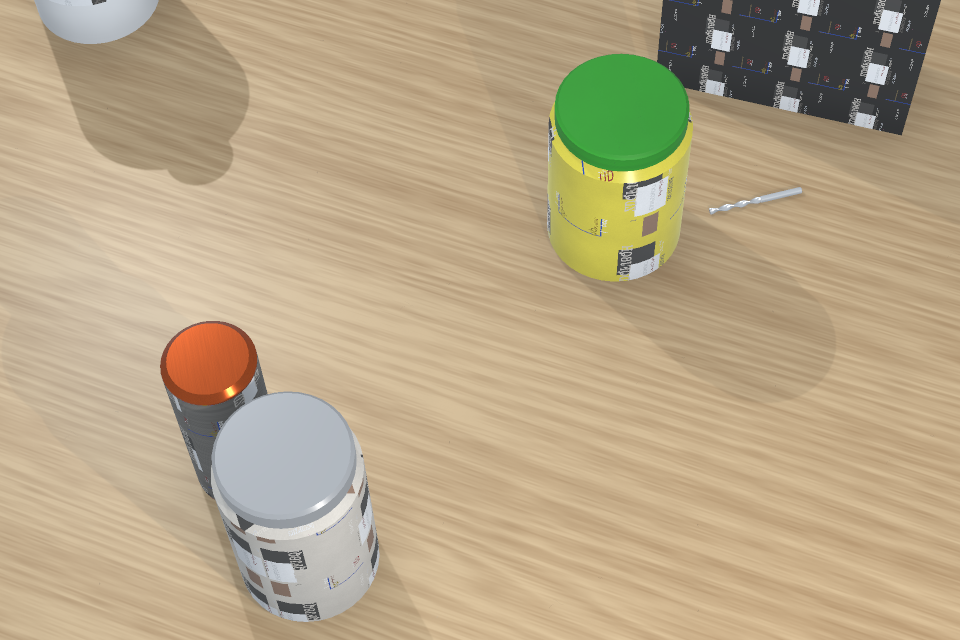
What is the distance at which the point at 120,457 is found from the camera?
3.577 ft

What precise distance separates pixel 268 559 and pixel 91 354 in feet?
0.80

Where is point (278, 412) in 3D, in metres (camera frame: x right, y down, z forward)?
(-0.107, 0.049, 0.945)

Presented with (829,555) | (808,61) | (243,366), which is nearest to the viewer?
(243,366)

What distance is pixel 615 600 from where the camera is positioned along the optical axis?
3.392 ft

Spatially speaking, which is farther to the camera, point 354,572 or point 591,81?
point 591,81

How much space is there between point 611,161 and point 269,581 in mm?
309

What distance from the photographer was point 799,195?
1179 millimetres

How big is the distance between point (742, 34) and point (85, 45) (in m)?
0.46

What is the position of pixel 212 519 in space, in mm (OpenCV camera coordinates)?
(-160, 119, 1067)

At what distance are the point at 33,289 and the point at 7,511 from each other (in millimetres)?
158

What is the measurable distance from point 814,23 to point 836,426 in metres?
0.26

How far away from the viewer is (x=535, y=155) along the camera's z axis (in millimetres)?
1201

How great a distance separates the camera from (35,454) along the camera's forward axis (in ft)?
3.59

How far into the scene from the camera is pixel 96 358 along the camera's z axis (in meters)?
1.13

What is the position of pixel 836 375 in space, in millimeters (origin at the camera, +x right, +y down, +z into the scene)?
(221, 34, 1108)

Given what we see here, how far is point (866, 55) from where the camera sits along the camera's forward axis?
114.6 cm

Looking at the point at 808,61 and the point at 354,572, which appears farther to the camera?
the point at 808,61

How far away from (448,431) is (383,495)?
5.8 centimetres

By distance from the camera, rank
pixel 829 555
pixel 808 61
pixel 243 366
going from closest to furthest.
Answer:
1. pixel 243 366
2. pixel 829 555
3. pixel 808 61

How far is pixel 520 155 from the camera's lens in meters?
1.20

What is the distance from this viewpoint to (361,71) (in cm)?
124.3

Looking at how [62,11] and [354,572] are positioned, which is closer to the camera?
[354,572]
